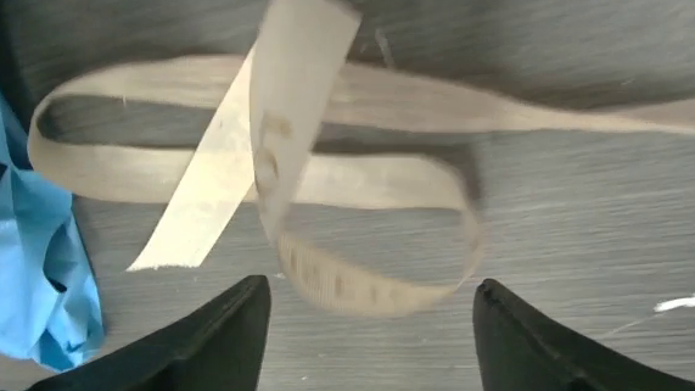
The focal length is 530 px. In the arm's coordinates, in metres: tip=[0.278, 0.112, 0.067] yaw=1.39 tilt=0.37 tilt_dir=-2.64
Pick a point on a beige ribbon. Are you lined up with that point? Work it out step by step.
Beige ribbon: at (286, 88)
Where the gripper would land: (407, 187)
Offset right in the image ≈ -0.041 m
Offset up in the image ≈ 0.037 m
Image right, in the arm's axes = (cos(yaw), sin(yaw)) = (cos(1.39), sin(1.39)) = (0.180, 0.984)
Image up, in the arm's axes = (-sin(yaw), cos(yaw)) = (-0.984, 0.180)
Move = offset right × image right + offset up × image up = -0.041 × (0.180, 0.984) + 0.037 × (-0.984, 0.180) = (-0.044, -0.034) m
New position = tip + move = (0.278, 0.112) + (-0.044, -0.034) = (0.234, 0.078) m
Distance to move = √((-0.044)² + (-0.034)²) = 0.056 m
Lined up (within 0.02 m)? 0.056 ≥ 0.02, so no
